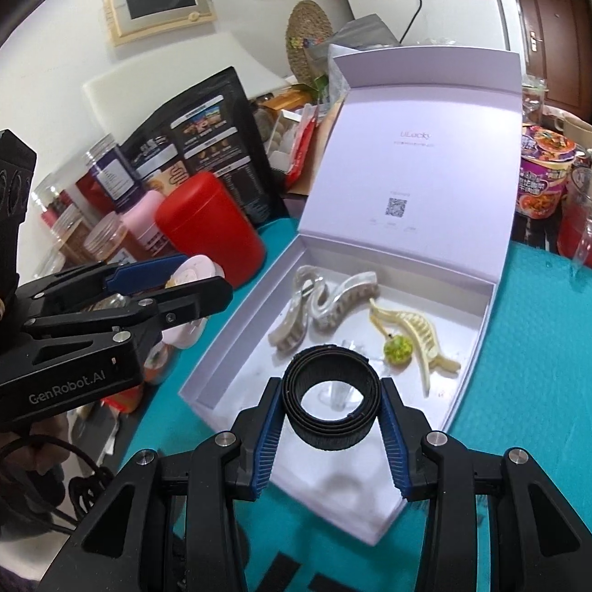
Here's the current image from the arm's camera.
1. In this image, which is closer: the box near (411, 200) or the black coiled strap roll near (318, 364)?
the black coiled strap roll
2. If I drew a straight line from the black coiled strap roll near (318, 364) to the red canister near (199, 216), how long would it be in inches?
approximately 10.4 in
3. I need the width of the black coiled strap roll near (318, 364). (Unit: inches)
approximately 1.5 in
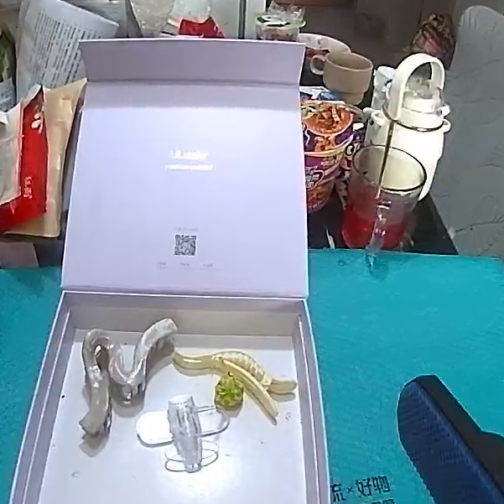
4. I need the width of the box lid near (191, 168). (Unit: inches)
approximately 8.7 in
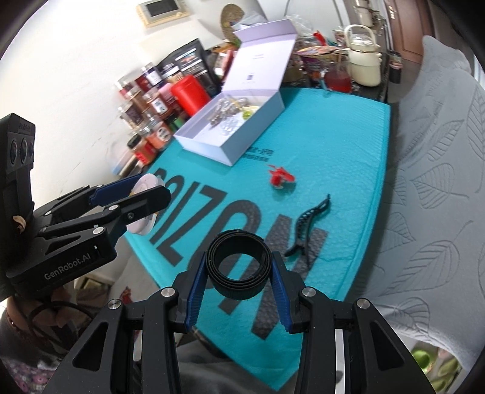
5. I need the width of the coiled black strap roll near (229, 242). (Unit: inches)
approximately 1.6 in
